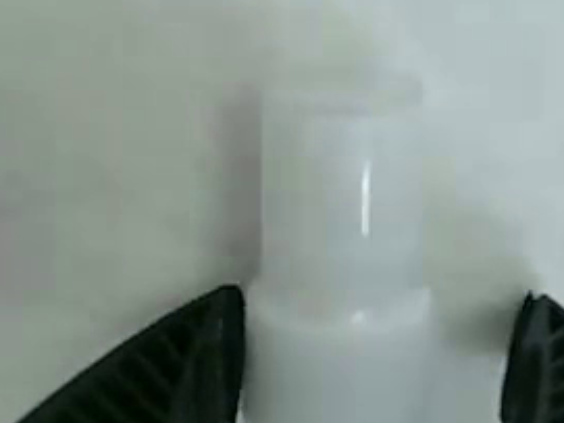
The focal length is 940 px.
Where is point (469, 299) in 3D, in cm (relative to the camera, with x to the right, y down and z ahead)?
(2.8, 1.3, 14.1)

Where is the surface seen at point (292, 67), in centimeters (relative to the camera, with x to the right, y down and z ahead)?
(0.1, -2.0, 12.8)

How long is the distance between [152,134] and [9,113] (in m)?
0.020

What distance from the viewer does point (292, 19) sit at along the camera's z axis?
0.125 m

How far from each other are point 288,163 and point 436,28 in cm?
2.7

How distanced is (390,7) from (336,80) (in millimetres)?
12

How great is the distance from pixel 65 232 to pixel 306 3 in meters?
0.048

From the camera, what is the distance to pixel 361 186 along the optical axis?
125 mm

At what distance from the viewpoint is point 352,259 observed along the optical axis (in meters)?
0.128

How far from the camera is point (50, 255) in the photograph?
0.455 ft

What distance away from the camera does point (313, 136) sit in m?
0.123

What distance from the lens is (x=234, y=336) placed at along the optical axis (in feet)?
0.441

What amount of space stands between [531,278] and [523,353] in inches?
0.84

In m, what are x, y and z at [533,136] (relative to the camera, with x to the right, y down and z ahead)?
(0.035, -0.011, 0.131)

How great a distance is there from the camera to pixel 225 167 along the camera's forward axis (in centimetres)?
13.4

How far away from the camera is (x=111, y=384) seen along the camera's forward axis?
11.3 cm

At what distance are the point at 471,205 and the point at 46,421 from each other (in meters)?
0.066

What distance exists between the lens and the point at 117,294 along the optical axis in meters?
0.141
